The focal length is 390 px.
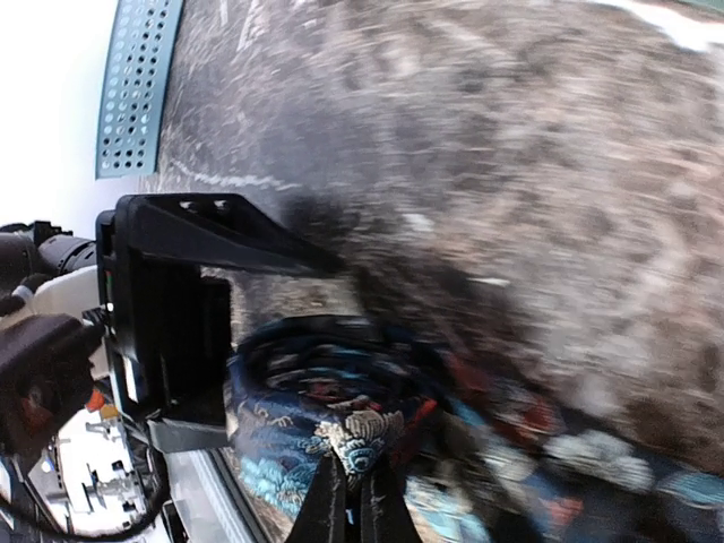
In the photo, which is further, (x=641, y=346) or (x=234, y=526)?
(x=234, y=526)

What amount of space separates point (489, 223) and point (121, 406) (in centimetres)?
17.6

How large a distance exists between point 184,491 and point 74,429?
3.638 m

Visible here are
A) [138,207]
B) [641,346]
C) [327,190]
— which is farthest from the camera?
[327,190]

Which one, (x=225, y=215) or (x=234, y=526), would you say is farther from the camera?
(x=234, y=526)

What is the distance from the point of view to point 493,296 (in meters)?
0.096

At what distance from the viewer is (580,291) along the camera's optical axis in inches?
3.03

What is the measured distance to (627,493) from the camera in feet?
0.213

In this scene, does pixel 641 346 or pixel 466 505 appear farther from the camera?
pixel 466 505

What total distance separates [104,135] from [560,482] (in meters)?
0.520

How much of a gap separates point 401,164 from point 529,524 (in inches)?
4.47

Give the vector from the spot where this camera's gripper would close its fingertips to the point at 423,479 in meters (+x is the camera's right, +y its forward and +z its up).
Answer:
(0.023, 0.017, -0.014)

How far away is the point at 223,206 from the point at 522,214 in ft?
0.402

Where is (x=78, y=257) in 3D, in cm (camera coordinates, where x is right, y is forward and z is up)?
(-15.0, 17.6, 0.8)

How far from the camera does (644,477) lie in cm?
6.2

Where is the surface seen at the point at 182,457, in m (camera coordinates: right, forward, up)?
(-0.233, 0.459, -0.256)

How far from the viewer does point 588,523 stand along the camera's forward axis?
7.1 cm

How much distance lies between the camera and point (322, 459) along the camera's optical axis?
3.38 inches

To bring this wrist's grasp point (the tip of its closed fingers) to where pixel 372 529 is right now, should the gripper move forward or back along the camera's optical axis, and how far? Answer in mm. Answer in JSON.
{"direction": "back", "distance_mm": 32}

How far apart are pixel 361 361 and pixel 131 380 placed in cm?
11.7

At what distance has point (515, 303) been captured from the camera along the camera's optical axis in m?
0.091

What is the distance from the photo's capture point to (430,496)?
0.109m

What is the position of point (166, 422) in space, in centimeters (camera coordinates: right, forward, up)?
(-8.1, 14.7, -6.5)

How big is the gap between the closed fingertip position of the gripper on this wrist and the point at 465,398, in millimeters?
37

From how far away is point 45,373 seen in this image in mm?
96

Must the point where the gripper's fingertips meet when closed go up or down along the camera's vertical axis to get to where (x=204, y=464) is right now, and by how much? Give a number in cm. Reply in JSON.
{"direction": "down", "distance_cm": 14.5}

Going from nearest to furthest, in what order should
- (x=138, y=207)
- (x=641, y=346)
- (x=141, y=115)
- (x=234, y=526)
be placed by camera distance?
(x=641, y=346) < (x=138, y=207) < (x=234, y=526) < (x=141, y=115)
